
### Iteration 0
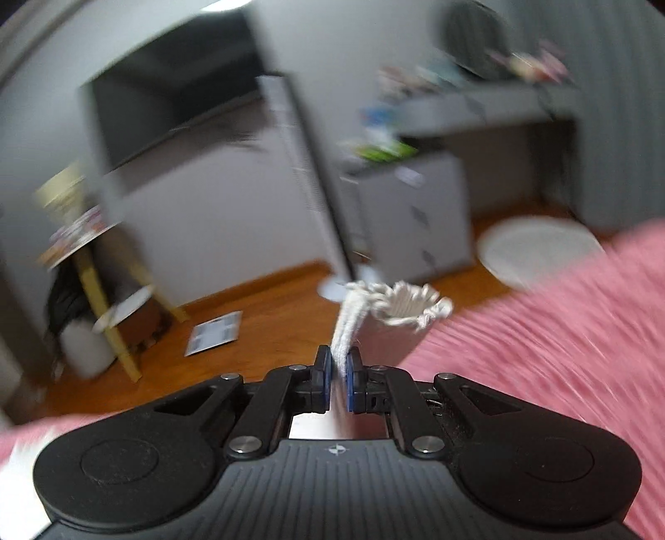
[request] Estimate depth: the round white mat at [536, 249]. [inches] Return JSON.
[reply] {"result_in": 43.4}
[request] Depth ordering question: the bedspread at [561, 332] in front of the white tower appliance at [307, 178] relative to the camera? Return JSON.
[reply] {"result": true}
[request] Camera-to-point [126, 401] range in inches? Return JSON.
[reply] {"result_in": 44.8}

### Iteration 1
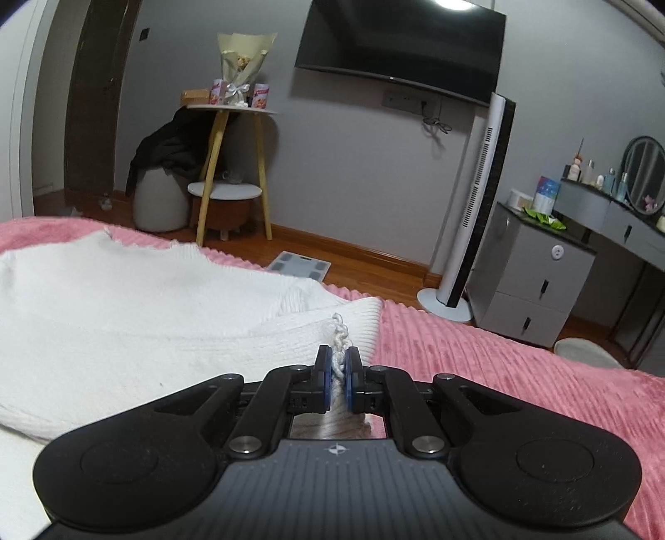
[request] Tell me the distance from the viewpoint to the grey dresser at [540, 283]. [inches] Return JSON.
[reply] {"result_in": 40.0}
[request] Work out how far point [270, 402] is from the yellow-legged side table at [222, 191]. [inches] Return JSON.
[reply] {"result_in": 59.4}

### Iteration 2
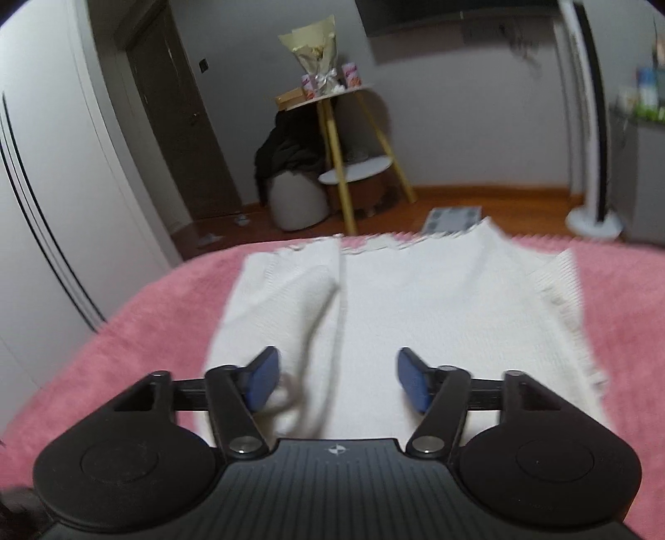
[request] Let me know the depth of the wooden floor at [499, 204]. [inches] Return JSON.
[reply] {"result_in": 55.6}
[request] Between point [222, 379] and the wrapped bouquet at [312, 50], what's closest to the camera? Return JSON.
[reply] {"result": "point [222, 379]"}
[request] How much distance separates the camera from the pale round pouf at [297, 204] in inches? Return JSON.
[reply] {"result_in": 67.4}
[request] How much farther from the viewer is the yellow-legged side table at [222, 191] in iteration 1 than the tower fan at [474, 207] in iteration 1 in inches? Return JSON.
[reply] {"result_in": 9.5}
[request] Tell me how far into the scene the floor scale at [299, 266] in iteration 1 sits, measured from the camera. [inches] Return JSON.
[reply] {"result_in": 59.0}
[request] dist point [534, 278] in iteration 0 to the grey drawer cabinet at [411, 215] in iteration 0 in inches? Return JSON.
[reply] {"result_in": 20.4}
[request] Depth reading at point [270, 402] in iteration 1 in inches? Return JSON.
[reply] {"result_in": 2.9}
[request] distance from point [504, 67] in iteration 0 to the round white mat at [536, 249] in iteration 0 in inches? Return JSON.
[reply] {"result_in": 32.5}
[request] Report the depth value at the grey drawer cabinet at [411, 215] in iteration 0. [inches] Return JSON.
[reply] {"result_in": 41.2}
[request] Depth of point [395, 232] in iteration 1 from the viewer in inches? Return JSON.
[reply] {"result_in": 63.4}
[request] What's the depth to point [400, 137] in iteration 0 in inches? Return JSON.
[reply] {"result_in": 45.7}
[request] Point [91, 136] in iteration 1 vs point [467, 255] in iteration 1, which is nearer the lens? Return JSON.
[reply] {"result": "point [467, 255] in iteration 1"}
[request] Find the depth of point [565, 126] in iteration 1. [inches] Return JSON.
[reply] {"result_in": 41.1}
